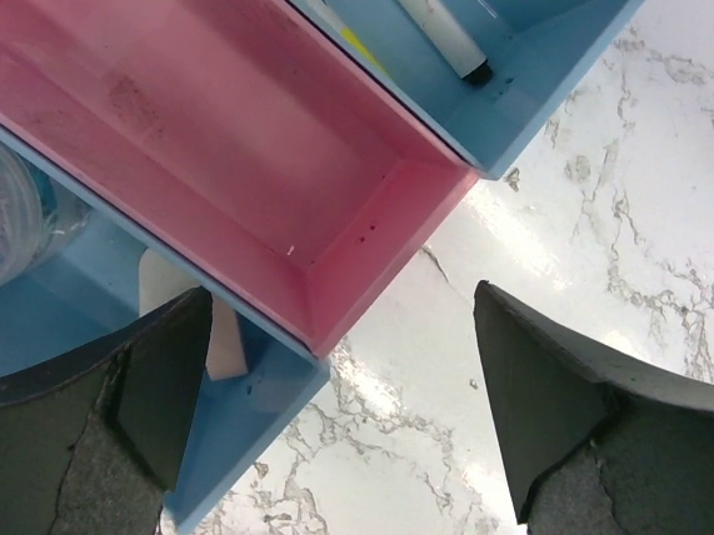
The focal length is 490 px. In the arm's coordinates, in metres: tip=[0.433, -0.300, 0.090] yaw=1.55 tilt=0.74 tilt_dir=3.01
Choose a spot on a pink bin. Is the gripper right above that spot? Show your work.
Pink bin: at (138, 56)
Spot straight below the gripper: (340, 292)
Offset right in the image ≈ -0.075 m
Offset up in the image ≈ 0.082 m
Image right, in the arm's axes = (cos(yaw), sin(yaw)) = (cos(1.55), sin(1.55)) = (0.021, 1.000)
Image up, in the arm's axes = (-sin(yaw), cos(yaw)) = (-1.000, 0.021)
Move = offset right × image right + offset up × image up = -0.075 × (0.021, 1.000) + 0.082 × (-1.000, 0.021) = (-0.084, -0.073) m
New position = tip + move = (0.433, -0.300) + (-0.084, -0.073) = (0.349, -0.373) m
Length of the move = √((-0.084)² + (-0.073)²) = 0.111 m
Lined up (within 0.02 m)? 0.111 ≥ 0.02, so no
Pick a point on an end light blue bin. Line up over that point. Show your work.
End light blue bin: at (544, 3)
Spot straight below the gripper: (340, 292)
Offset right in the image ≈ 0.079 m
Offset up in the image ≈ 0.099 m
Image right, in the arm's axes = (cos(yaw), sin(yaw)) = (cos(1.55), sin(1.55)) = (0.021, 1.000)
Image up, in the arm's axes = (-sin(yaw), cos(yaw)) = (-1.000, 0.021)
Move = offset right × image right + offset up × image up = 0.079 × (0.021, 1.000) + 0.099 × (-1.000, 0.021) = (-0.097, 0.081) m
New position = tip + move = (0.433, -0.300) + (-0.097, 0.081) = (0.336, -0.219) m
Length of the move = √((-0.097)² + 0.081²) = 0.126 m
Lined up before moving (within 0.02 m)? 0.126 ≥ 0.02, so no
